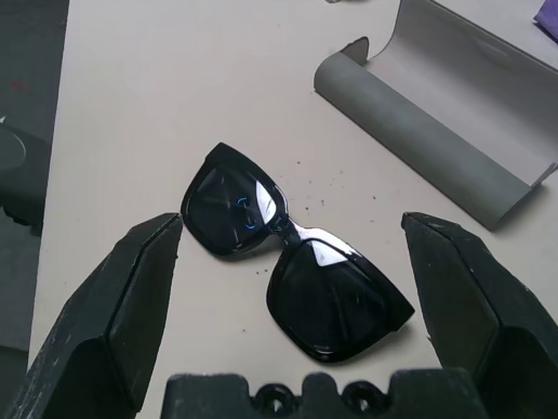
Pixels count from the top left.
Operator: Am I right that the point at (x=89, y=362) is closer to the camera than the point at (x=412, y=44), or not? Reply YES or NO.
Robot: YES
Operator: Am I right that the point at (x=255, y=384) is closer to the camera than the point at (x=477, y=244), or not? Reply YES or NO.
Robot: NO
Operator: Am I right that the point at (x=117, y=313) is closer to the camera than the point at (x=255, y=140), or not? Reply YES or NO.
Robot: YES
